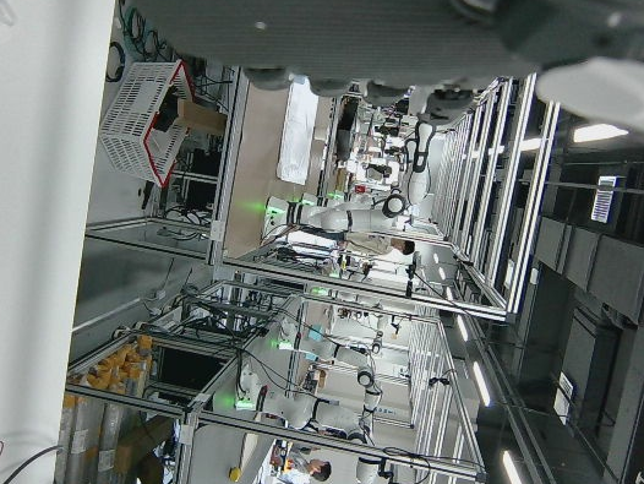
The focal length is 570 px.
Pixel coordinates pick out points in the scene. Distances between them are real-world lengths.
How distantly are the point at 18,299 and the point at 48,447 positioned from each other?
1.030 ft

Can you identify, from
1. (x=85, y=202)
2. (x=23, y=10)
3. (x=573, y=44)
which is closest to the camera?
(x=573, y=44)

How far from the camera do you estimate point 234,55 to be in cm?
11.2

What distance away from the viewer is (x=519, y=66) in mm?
100

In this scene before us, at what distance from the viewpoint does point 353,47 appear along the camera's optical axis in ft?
0.335

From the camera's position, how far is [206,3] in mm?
97

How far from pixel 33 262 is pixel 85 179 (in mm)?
175

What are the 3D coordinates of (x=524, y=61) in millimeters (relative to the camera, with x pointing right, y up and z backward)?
(35, 31, -96)

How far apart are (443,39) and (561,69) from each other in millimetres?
21

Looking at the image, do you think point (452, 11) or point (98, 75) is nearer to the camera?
point (452, 11)

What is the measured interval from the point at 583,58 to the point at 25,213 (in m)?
1.031

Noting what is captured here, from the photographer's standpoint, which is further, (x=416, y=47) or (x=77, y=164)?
(x=77, y=164)

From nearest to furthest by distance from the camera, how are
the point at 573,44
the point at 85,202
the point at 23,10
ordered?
the point at 573,44 → the point at 23,10 → the point at 85,202

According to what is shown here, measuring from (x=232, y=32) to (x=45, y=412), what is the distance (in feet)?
3.776

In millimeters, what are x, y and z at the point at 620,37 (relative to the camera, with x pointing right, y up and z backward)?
(44, 31, -82)

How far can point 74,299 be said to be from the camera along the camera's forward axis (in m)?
1.087

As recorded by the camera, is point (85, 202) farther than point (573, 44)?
Yes

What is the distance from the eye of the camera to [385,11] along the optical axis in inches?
3.60

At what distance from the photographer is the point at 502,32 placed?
0.288 feet

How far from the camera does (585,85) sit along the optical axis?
3.82 inches

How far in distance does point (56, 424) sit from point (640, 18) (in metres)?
1.234

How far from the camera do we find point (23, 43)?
0.900 metres

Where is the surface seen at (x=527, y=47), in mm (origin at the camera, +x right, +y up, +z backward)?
(32, 30, -86)
